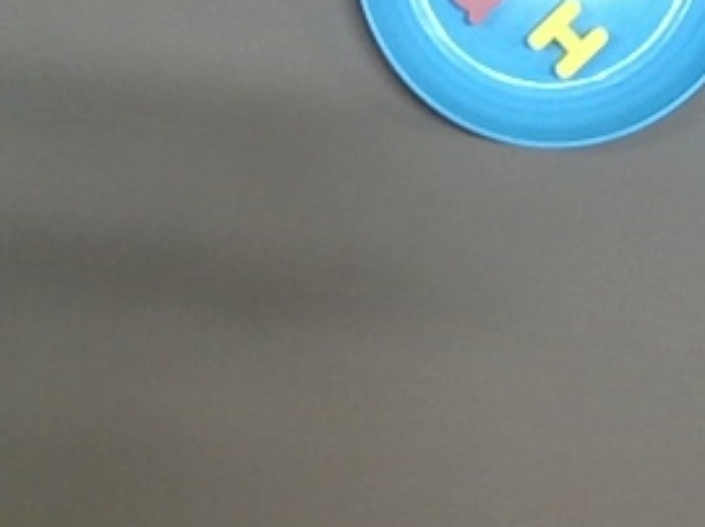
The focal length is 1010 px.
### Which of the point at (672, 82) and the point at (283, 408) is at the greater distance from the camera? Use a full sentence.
Of the two, the point at (672, 82) and the point at (283, 408), the farther is the point at (283, 408).

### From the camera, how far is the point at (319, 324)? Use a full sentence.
The point at (319, 324) has a depth from the camera of 54.8 centimetres.

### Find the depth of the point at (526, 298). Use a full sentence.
The point at (526, 298) appears at a camera distance of 53.7 centimetres.

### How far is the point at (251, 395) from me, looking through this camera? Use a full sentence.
The point at (251, 395) has a depth from the camera of 56.0 centimetres.

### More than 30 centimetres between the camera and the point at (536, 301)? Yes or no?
yes

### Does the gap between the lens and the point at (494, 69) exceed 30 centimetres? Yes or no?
yes

